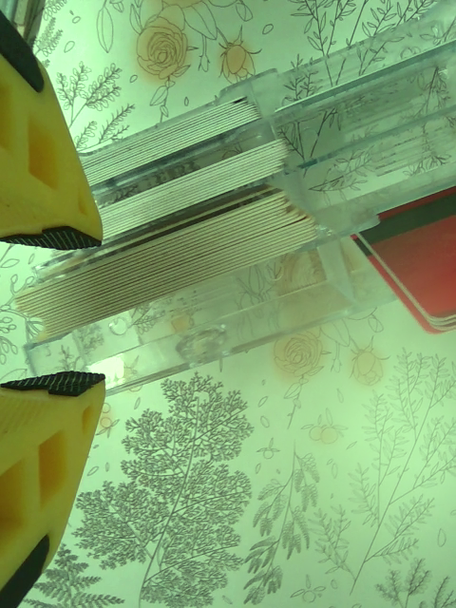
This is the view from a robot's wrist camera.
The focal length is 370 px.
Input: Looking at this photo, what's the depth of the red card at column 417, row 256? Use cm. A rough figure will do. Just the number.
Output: 11
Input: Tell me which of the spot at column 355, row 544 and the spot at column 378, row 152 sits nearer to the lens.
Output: spot at column 378, row 152
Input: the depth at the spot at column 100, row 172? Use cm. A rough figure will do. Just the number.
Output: 14
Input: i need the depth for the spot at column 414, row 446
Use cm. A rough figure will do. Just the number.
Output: 21
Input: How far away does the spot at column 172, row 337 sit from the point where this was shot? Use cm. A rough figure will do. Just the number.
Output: 21
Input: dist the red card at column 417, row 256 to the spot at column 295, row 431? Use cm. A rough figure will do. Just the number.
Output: 14
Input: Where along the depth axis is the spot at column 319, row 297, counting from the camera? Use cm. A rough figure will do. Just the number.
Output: 20
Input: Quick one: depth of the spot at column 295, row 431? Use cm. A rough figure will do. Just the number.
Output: 21
